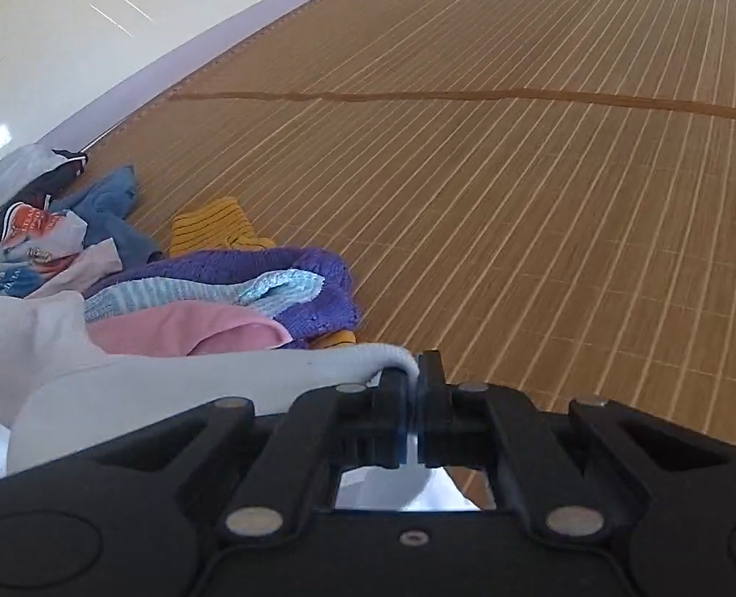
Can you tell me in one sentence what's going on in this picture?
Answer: A black gripper is holding a piece of white fabric beside a pile of colourful clothes on a brown mat-like surface.
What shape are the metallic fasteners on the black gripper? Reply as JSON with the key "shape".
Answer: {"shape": "round"}
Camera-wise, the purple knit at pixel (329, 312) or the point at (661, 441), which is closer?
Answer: point at (661, 441)
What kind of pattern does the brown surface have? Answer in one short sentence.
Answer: It has many thin, light-coloured lines running along it.
